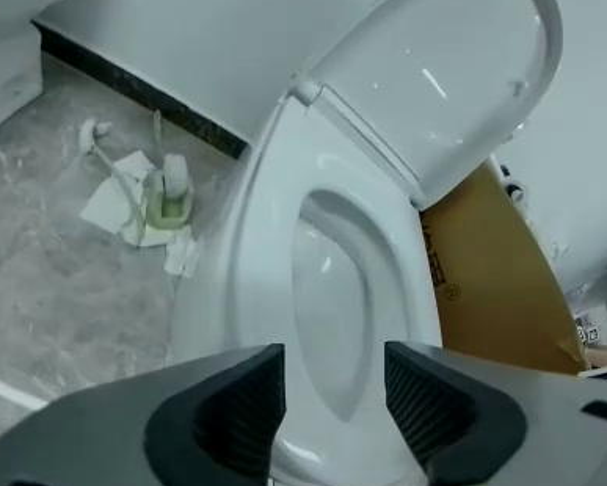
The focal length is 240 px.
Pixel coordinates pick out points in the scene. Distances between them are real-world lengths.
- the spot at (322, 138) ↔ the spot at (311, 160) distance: 6.7cm
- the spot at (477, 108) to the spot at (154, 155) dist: 86.8cm
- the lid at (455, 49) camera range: 30.3cm
